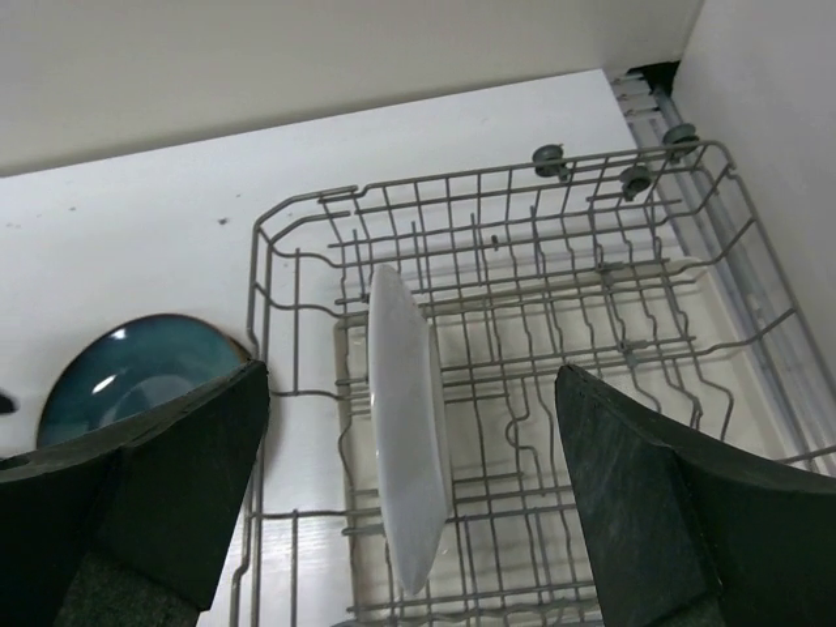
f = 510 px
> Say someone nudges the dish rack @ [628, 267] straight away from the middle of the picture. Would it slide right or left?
Right
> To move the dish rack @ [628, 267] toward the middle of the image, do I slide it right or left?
Left
